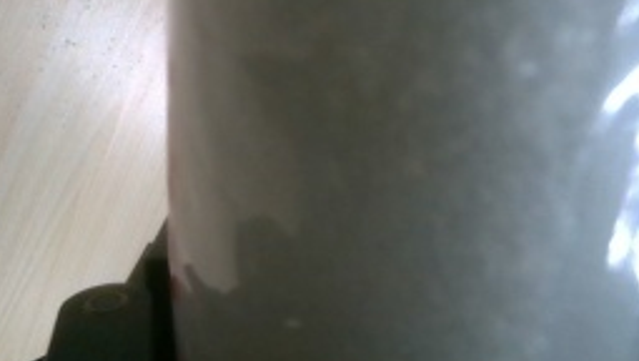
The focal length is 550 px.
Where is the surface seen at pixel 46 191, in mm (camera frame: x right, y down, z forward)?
(-132, 5, 257)

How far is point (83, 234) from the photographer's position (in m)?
0.304

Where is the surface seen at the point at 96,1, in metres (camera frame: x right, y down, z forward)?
(-0.099, -0.080, 0.236)

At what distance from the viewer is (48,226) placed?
27.0 cm

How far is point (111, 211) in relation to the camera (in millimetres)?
324

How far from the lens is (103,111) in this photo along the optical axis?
0.903 ft

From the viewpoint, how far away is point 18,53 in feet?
0.674

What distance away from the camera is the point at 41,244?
0.269m

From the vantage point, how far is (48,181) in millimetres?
255

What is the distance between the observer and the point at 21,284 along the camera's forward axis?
0.266 metres

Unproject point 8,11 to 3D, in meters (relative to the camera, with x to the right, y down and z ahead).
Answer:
(-0.113, -0.062, 0.192)

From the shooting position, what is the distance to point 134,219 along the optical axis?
0.355 m
